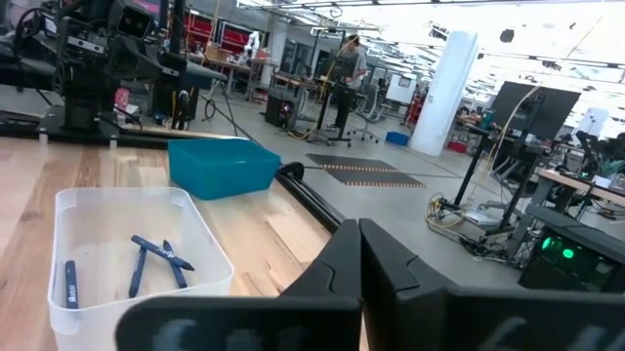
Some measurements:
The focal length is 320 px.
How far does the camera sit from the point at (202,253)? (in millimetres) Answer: About 355 millimetres.
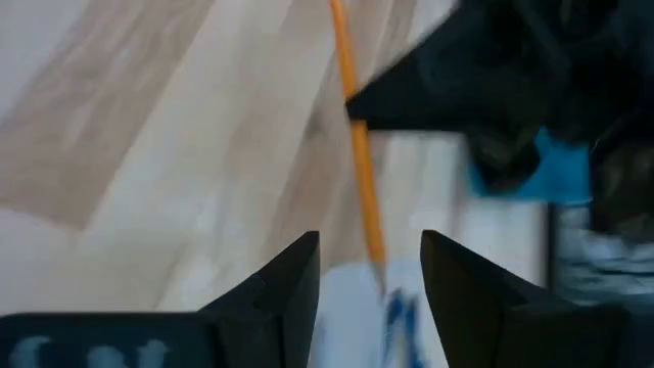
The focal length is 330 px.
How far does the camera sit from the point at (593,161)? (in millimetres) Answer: About 151 millimetres.
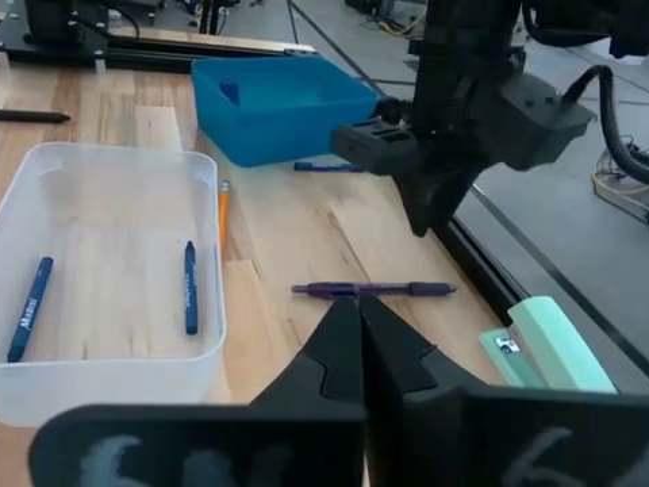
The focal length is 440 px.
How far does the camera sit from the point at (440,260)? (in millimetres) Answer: About 410 millimetres.
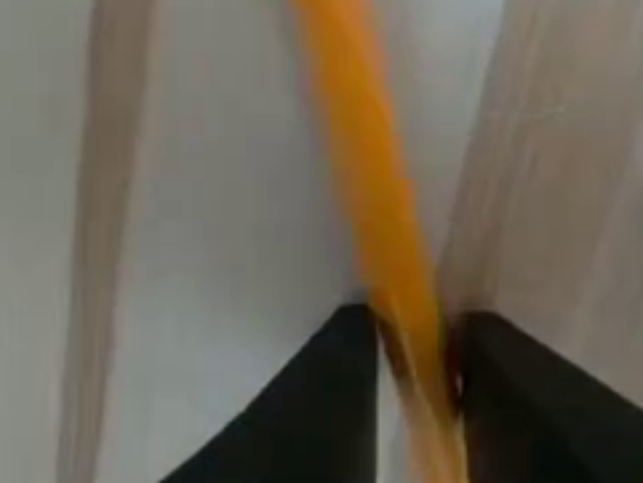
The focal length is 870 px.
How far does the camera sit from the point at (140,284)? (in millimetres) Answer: About 102 millimetres.
